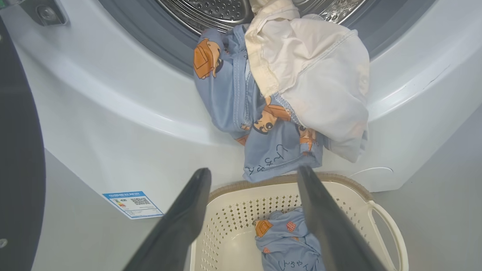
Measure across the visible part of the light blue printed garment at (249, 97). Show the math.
Real size ≈ 19.3 cm
Edges: (211, 29), (291, 170)
Size in pixels = sqrt((291 - 211)^2 + (170 - 29)^2) = 162 px
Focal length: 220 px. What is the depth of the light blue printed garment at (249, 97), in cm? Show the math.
Depth = focal length * real size / size in pixels = 220 * 19.3 / 162 = 26.2 cm
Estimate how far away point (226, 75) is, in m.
0.240
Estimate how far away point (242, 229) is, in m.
0.438
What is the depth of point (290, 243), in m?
0.384
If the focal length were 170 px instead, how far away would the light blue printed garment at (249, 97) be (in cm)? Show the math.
Depth = focal length * real size / size in pixels = 170 * 19.3 / 162 = 20.3 cm
